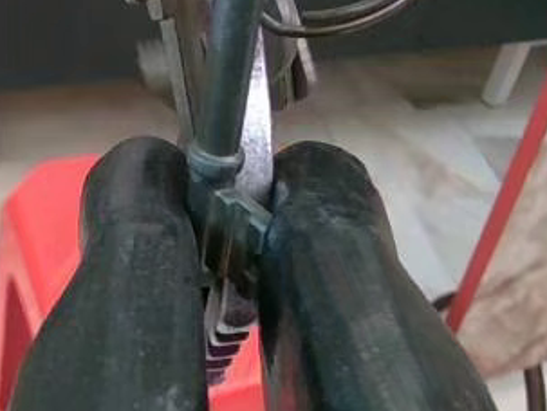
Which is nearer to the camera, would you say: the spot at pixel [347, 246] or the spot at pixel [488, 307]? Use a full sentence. Between the spot at pixel [488, 307] and the spot at pixel [347, 246], the nearer to the camera turns out to be the spot at pixel [347, 246].
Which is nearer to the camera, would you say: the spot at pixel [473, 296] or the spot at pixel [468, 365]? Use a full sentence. Between the spot at pixel [468, 365] and the spot at pixel [473, 296], the nearer to the camera turns out to be the spot at pixel [468, 365].
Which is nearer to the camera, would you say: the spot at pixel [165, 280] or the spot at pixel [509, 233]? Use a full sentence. Between the spot at pixel [509, 233] and the spot at pixel [165, 280], the nearer to the camera turns out to be the spot at pixel [165, 280].
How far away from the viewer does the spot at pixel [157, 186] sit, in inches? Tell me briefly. The spot at pixel [157, 186] sits 3.4 in from the camera.
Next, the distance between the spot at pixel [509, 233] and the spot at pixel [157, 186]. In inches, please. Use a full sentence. The distance of the spot at pixel [509, 233] from the spot at pixel [157, 186] is about 24.9 in.
